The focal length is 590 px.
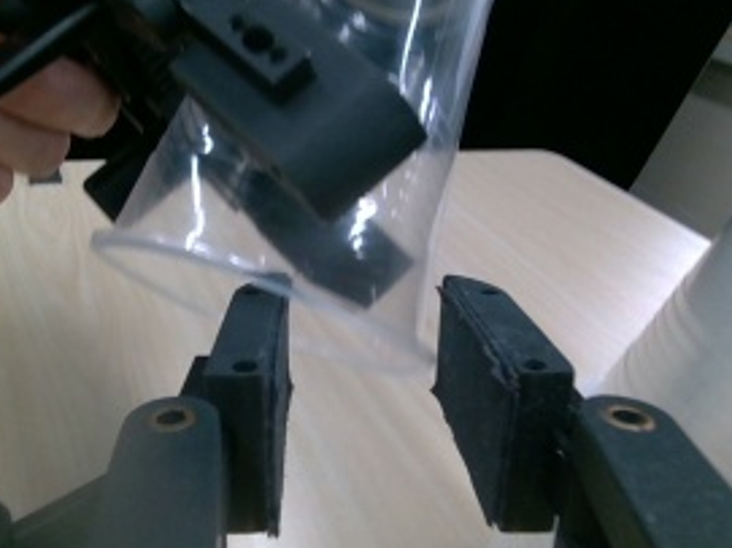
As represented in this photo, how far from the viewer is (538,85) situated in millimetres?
1077

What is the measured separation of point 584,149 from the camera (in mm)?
1210

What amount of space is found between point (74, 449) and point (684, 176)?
1.96 meters

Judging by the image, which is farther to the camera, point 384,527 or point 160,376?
point 160,376

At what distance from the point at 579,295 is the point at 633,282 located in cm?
6.2

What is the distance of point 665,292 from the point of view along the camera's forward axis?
44.5 cm

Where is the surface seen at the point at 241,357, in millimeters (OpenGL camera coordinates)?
(-16, -11, -73)

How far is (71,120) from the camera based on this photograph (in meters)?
0.15

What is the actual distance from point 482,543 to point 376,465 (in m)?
0.05

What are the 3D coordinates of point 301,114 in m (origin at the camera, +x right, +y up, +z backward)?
(-0.010, 0.025, -0.092)

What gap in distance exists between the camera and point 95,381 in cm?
25.1

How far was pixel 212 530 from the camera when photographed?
50mm

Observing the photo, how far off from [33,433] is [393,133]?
20.5cm

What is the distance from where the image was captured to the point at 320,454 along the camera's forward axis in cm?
24.6

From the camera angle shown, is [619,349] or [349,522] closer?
[349,522]

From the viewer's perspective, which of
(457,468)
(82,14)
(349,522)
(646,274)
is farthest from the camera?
(646,274)

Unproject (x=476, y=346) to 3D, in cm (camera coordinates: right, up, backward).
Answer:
(1.6, -1.1, -8.8)

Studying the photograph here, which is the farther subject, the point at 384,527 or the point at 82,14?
the point at 384,527

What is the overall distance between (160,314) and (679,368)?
0.24 m

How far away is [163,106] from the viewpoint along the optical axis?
6.17 inches

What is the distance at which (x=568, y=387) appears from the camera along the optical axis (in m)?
0.08

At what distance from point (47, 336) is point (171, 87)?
17.2 centimetres

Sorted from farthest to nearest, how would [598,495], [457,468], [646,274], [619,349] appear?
1. [646,274]
2. [619,349]
3. [457,468]
4. [598,495]
